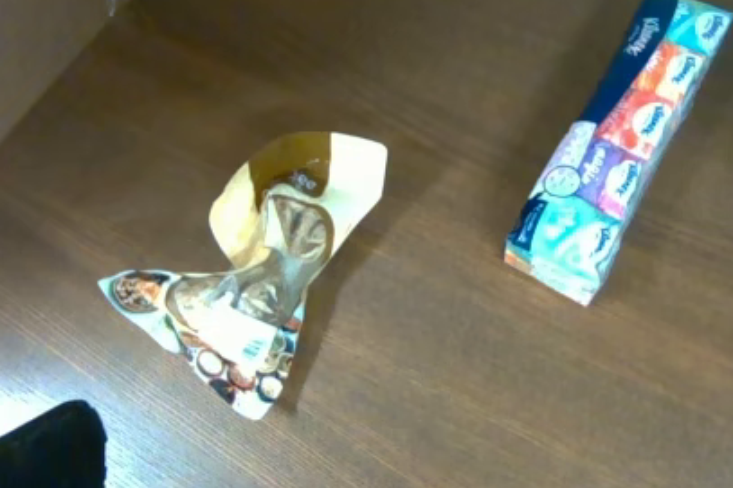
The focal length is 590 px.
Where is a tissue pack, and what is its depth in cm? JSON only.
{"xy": [622, 144], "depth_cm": 42.8}
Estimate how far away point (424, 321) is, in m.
0.444
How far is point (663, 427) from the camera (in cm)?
40.8
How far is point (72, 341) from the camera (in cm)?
45.1
